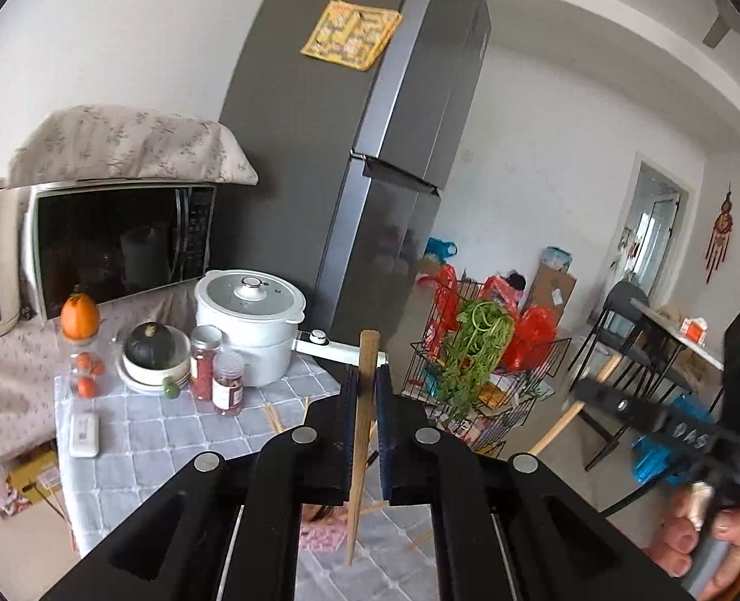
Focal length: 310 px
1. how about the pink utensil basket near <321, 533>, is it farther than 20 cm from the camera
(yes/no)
Yes.
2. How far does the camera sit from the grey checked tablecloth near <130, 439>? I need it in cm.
Approximately 37.5 cm.
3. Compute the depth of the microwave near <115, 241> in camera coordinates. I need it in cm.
Approximately 46.5 cm.
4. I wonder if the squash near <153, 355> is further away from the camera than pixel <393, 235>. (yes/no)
No.
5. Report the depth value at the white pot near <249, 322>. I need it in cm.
Approximately 52.7 cm.
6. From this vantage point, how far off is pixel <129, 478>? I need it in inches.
Approximately 12.4 in.
